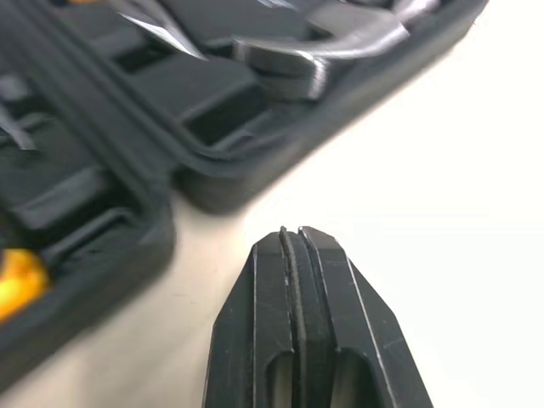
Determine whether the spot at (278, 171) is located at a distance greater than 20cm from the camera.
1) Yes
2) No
2

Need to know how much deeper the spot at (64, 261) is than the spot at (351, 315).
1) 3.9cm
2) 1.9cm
1

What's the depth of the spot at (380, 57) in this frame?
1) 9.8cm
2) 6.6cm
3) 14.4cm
3

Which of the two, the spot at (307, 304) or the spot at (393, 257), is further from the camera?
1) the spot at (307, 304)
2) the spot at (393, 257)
2

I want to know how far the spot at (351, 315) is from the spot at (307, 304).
0.8cm.

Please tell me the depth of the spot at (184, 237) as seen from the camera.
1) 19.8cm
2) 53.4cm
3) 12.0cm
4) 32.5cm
3

